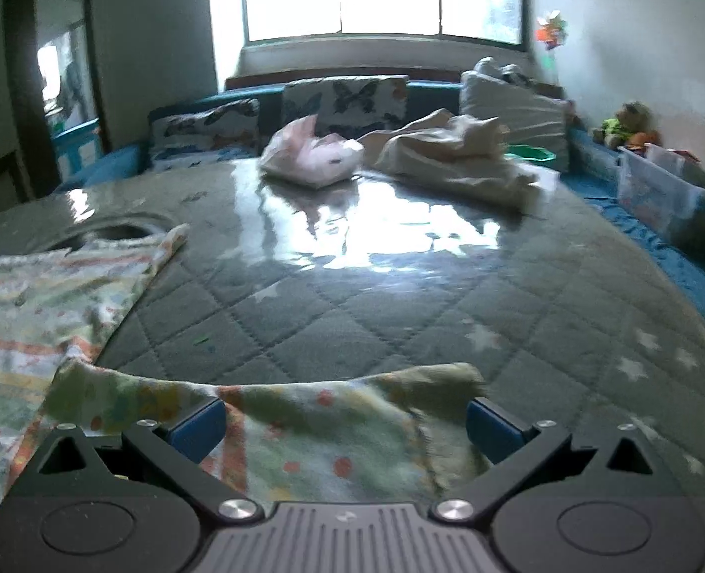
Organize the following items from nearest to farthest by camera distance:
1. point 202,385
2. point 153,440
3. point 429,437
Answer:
1. point 153,440
2. point 429,437
3. point 202,385

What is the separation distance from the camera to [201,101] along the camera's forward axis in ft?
5.54

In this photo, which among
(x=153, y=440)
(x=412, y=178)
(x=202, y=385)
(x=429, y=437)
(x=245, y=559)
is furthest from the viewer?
(x=412, y=178)

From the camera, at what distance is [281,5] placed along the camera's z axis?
208.5 cm

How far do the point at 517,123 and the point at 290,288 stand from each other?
1.81 metres

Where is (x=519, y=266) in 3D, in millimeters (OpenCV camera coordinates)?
(133, -18, 273)

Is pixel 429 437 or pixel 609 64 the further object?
pixel 609 64

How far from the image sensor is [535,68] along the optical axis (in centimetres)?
214.5

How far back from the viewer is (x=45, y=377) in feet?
0.57

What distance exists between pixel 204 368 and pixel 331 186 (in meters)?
0.29

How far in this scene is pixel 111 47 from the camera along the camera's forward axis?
4.936 feet

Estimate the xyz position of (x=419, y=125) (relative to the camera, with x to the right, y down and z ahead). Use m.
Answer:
(0.098, -0.237, 0.502)

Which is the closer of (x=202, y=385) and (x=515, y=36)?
(x=202, y=385)

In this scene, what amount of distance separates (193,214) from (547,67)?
2.62 meters

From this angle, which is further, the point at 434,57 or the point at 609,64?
the point at 434,57

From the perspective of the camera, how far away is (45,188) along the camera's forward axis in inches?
79.44

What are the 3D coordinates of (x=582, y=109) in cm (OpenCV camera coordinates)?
(136.8, -107.7, 171.4)

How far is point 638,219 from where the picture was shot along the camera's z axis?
1111 mm

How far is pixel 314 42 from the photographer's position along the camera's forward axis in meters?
2.13

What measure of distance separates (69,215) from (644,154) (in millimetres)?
1817

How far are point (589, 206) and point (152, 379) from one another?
48.4cm

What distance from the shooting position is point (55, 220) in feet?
1.45

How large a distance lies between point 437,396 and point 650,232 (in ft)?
4.57
